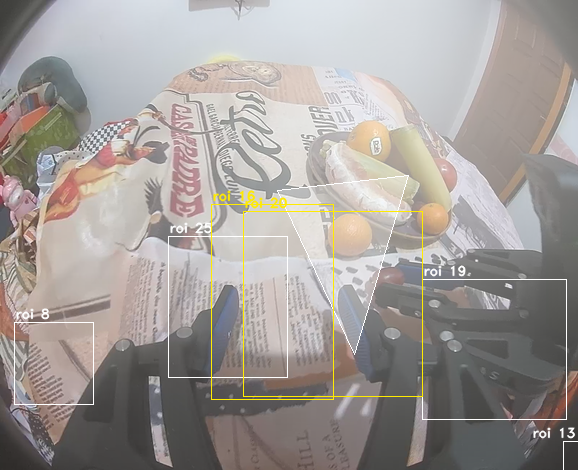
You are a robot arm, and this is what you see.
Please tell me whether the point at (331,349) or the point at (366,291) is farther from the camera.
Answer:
the point at (366,291)
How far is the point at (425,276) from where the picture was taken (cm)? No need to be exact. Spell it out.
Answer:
fourteen centimetres
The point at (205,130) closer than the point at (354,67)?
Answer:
yes
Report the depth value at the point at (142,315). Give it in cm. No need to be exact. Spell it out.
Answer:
twelve centimetres
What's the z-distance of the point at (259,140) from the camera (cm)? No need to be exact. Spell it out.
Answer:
twenty-eight centimetres
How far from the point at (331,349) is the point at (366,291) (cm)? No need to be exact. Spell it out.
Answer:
six centimetres
